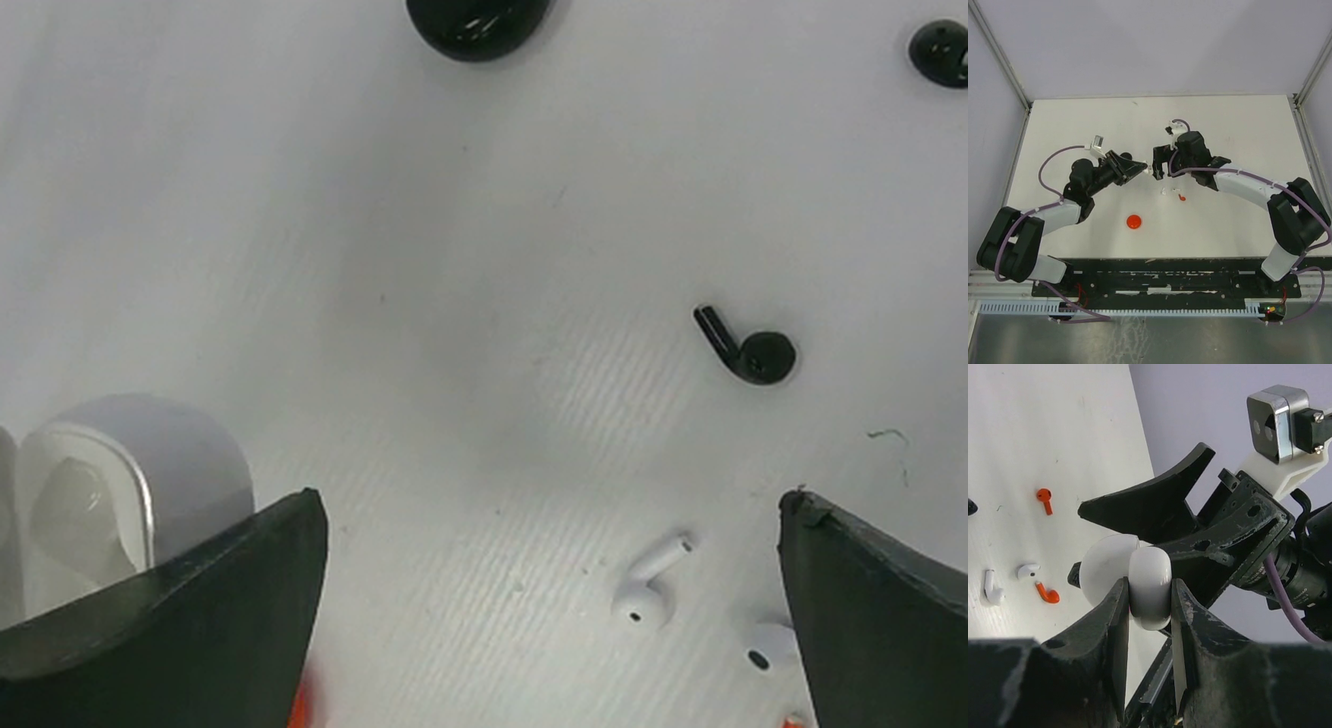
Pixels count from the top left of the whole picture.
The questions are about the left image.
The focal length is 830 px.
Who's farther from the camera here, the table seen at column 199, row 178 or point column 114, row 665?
the table seen at column 199, row 178
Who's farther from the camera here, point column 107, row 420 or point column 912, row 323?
point column 912, row 323
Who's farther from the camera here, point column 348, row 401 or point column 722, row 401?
point column 348, row 401
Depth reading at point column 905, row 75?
22.6 centimetres
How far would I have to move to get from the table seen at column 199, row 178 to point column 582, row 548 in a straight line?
20.3 centimetres
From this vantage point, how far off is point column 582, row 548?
25.5 centimetres
